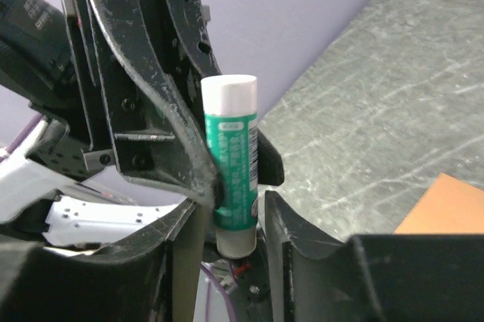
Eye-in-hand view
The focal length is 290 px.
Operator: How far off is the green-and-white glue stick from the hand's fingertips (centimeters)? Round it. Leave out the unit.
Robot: 7
